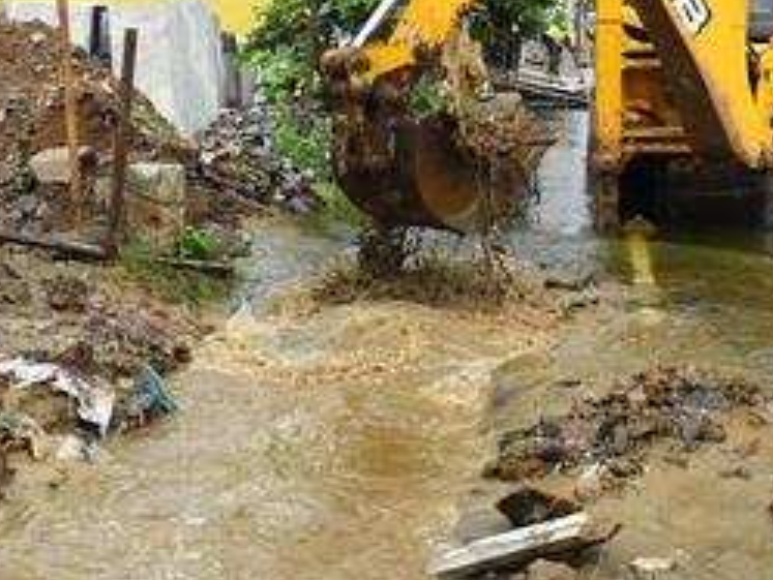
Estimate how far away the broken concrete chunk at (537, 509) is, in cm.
532.0
